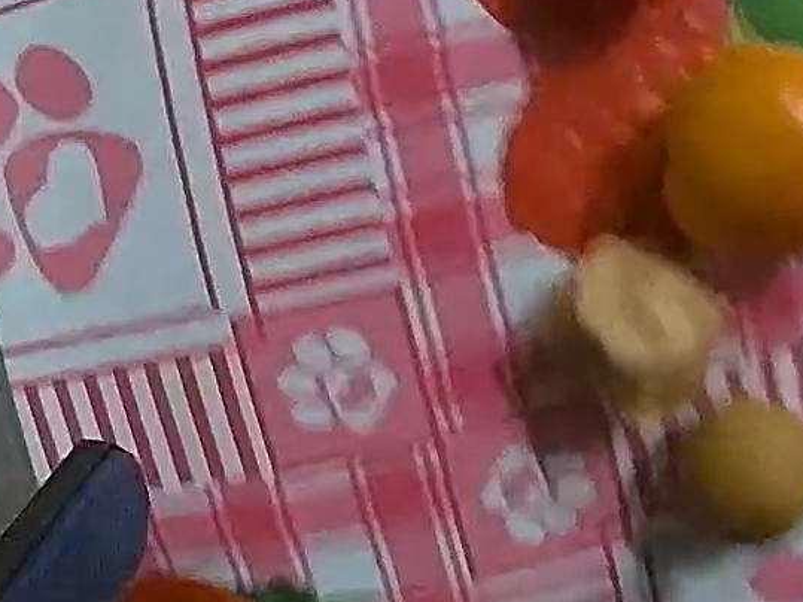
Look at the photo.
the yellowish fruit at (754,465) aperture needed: 1 in
